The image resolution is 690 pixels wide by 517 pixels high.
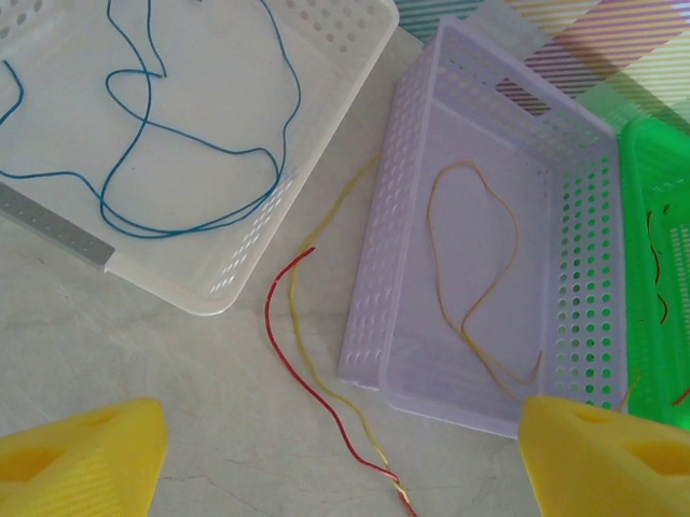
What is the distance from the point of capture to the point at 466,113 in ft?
1.526

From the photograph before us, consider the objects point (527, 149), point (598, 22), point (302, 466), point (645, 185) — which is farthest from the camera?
point (645, 185)

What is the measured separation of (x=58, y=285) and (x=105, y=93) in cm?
14.2

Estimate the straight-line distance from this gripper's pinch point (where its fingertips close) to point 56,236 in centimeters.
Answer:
17.9

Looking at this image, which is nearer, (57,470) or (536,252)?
(57,470)

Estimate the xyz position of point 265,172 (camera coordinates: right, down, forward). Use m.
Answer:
(-0.060, -0.071, 0.346)

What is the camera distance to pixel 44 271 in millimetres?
265

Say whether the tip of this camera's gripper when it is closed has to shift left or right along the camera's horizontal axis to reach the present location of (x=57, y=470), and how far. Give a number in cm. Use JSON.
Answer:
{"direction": "left", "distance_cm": 4.3}

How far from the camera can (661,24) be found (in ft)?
1.364

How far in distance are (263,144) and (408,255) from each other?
6.39 inches

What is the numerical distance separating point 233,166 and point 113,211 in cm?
9.4

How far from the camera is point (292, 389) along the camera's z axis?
1.051 ft

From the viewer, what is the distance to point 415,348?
37.6 centimetres

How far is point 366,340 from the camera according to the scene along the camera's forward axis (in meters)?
0.307

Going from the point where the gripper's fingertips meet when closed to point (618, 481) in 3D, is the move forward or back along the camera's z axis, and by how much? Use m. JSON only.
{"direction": "back", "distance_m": 0.030}

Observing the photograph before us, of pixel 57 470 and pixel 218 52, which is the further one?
pixel 218 52

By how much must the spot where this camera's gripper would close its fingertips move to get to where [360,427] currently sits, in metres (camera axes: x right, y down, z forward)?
(0.017, 0.099, 0.246)

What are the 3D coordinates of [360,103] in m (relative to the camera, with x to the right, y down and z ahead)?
(0.021, -0.152, 0.412)

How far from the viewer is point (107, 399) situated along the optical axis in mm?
265

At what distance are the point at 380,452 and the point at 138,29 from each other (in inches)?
15.08

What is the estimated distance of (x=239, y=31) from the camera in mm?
362

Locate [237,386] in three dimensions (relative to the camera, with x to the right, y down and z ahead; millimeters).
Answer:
(-72, 91, 303)

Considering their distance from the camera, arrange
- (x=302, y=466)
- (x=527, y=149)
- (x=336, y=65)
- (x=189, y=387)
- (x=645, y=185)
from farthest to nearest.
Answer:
(x=645, y=185)
(x=527, y=149)
(x=336, y=65)
(x=302, y=466)
(x=189, y=387)

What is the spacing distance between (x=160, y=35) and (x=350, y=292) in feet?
0.840

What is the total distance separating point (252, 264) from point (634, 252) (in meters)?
0.379

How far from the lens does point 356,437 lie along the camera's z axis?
1.097ft

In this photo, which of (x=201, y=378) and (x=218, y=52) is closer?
(x=201, y=378)
